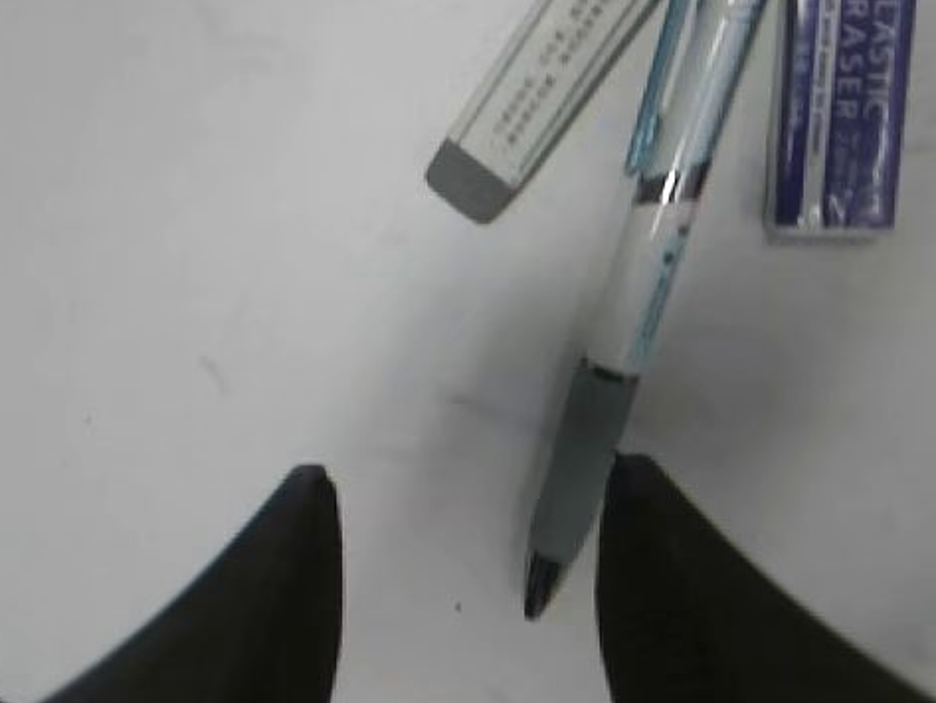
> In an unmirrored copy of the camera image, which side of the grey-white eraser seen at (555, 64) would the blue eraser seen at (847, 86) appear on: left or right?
right
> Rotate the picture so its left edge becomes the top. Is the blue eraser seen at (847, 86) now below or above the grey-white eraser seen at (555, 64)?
below
